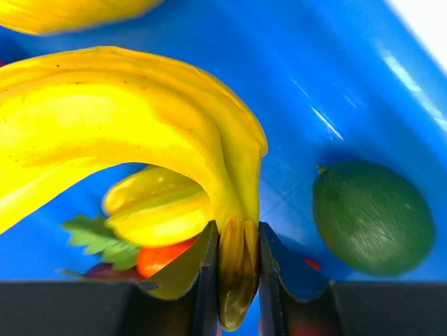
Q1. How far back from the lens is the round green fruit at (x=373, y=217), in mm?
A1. 180 millimetres

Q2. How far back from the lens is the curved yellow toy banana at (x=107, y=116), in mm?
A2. 122 millimetres

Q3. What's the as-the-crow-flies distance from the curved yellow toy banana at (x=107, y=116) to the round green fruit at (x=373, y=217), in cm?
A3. 15.1 centimetres

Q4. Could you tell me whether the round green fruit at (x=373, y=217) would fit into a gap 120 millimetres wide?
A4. yes

